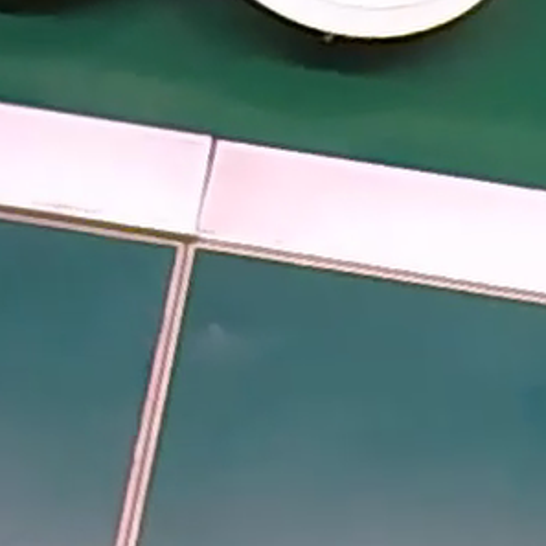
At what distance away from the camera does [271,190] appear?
44.5cm

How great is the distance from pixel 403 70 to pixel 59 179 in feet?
1.167

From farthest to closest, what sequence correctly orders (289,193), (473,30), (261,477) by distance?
(473,30) → (289,193) → (261,477)

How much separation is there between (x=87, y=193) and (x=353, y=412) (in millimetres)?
115

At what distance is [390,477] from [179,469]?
0.066 meters

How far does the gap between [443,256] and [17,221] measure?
5.51 inches

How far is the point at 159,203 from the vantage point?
44.2cm

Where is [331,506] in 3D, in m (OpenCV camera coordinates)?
(0.018, 0.072, 0.407)

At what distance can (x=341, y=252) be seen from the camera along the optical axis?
0.435m

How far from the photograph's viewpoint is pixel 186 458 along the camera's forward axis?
401mm

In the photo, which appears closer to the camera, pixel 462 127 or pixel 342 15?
pixel 342 15

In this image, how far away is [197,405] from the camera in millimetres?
408

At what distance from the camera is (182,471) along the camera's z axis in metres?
0.399

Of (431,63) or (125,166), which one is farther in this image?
(431,63)

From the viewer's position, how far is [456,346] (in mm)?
425

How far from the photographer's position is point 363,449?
0.413 metres

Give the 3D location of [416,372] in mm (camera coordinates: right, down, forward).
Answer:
(46, 32, 422)

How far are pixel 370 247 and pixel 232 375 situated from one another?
64mm

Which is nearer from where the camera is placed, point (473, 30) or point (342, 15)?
point (342, 15)

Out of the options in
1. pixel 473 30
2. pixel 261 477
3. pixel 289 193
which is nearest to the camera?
pixel 261 477

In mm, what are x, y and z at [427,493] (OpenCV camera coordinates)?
(48, 69, 413)

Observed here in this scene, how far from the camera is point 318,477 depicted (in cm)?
40.8
